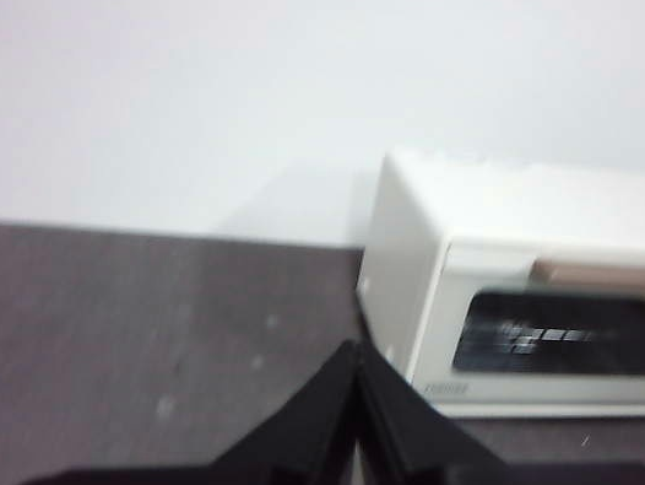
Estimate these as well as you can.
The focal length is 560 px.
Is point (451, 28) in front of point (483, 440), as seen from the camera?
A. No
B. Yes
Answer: A
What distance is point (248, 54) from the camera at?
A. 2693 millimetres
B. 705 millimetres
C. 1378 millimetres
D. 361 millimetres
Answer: B
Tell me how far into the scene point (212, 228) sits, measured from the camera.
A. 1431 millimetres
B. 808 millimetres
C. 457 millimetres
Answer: B
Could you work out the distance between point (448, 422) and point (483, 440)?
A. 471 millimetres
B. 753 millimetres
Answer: A
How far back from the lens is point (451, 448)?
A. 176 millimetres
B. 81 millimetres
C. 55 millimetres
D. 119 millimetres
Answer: B
